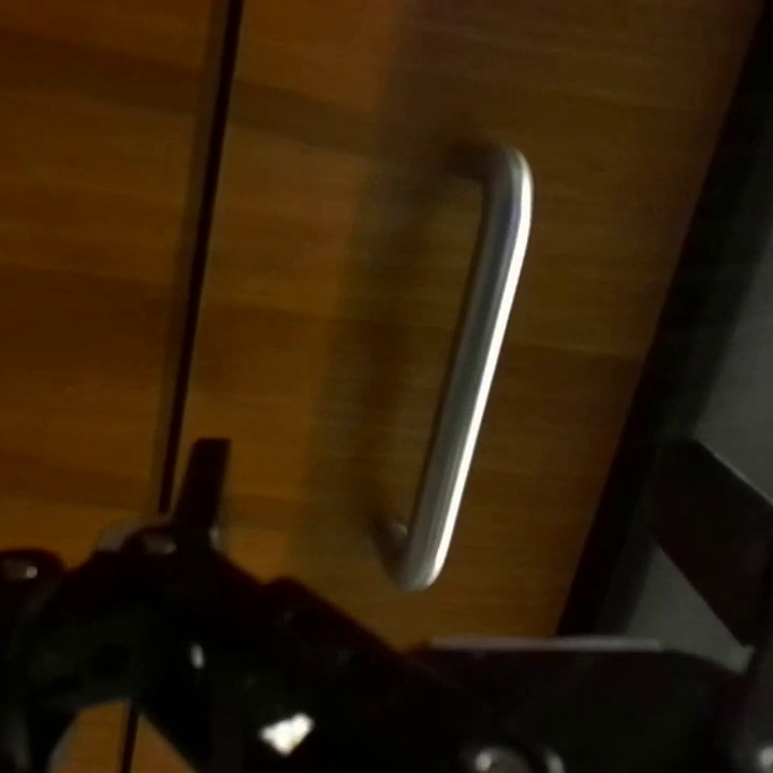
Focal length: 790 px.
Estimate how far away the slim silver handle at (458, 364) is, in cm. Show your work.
True size ≈ 9.9 cm
Opposite edges: (412, 590), (503, 146)
Apparent size = √((503 − 412)² + (590 − 146)²) = 453 px
Distance = focal length × true size ÷ apparent size = 790 × 9.9 ÷ 453 = 17.3 cm
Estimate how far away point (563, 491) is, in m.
0.211
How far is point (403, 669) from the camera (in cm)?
8.3
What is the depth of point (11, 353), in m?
0.180
